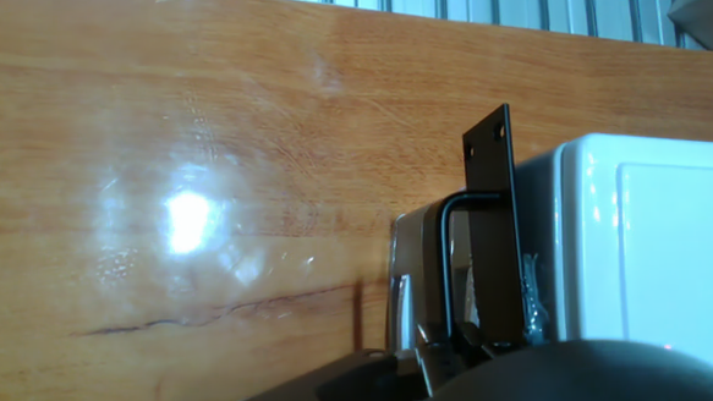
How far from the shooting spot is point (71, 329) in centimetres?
31.8

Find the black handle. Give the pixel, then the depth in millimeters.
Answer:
[491,219], 188 millimeters

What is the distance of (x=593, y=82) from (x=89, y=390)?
420mm

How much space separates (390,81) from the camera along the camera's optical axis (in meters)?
0.40

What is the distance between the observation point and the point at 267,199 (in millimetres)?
362

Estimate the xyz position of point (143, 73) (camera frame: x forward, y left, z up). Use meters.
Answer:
(0.354, 0.136, 0.081)

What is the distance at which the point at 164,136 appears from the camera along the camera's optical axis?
0.35 meters

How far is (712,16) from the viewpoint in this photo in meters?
0.46

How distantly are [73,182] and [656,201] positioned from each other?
30.7 cm

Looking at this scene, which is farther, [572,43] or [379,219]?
[572,43]

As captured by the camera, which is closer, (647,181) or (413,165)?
(647,181)

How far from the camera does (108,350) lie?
321 millimetres

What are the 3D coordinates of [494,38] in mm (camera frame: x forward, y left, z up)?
(430, -106, 125)

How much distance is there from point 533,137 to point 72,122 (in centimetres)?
32.1

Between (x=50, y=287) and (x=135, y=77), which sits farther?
(x=135, y=77)

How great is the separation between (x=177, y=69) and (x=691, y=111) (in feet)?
1.36

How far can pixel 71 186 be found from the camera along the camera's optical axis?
0.33 meters

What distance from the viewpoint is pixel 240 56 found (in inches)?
14.69
